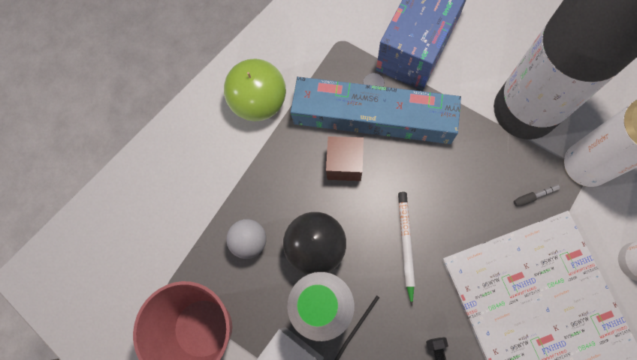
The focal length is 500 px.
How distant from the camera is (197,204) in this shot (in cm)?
57.9

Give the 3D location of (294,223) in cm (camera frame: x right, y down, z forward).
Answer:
(-2.4, 4.4, 51.2)

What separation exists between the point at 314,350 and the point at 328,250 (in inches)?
4.50

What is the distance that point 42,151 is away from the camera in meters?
1.342

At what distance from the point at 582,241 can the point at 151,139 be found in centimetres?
50.2

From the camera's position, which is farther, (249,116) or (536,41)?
(249,116)

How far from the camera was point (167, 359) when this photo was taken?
0.494 metres

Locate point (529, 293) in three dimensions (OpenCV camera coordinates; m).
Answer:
(0.222, 0.120, 0.526)

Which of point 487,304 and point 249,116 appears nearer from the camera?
point 487,304

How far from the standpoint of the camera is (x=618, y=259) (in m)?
0.540

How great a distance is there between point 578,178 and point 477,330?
20.1 cm

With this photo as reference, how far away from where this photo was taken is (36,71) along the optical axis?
1.405m

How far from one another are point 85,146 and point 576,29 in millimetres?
1256

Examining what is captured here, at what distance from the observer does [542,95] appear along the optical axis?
48.1 centimetres

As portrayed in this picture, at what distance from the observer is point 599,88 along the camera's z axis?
45.3 cm

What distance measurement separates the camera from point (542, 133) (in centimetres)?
56.3

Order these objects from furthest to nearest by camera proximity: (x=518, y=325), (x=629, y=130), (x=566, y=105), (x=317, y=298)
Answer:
(x=518, y=325) > (x=566, y=105) > (x=629, y=130) > (x=317, y=298)
